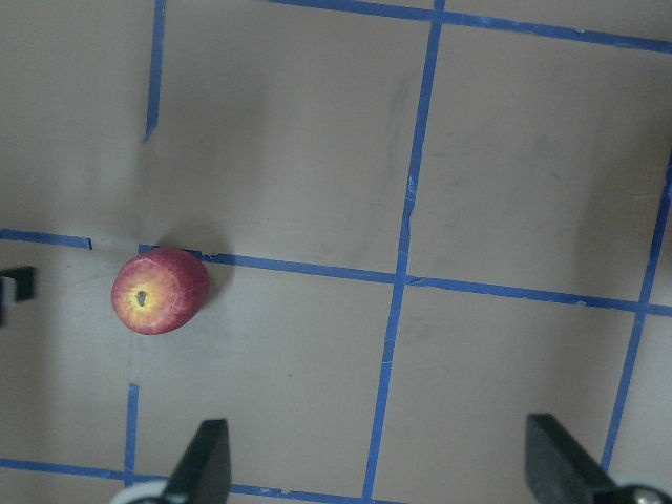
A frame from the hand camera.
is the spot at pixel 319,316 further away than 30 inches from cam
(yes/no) No
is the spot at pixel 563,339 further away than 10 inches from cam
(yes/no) Yes
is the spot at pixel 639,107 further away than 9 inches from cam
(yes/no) Yes
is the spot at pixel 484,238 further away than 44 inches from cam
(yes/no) No
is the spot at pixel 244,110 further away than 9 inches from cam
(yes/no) Yes
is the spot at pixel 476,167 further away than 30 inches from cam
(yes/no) No
